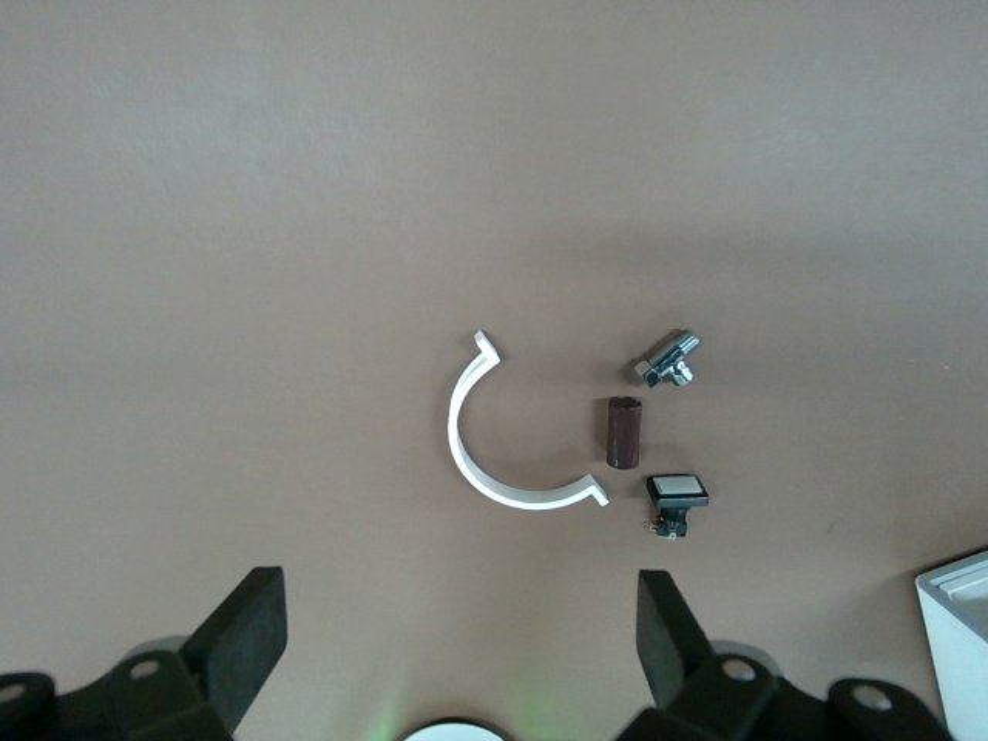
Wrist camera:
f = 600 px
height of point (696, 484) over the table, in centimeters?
1.8 cm
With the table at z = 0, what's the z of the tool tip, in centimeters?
37.4 cm
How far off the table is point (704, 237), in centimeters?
0.0 cm
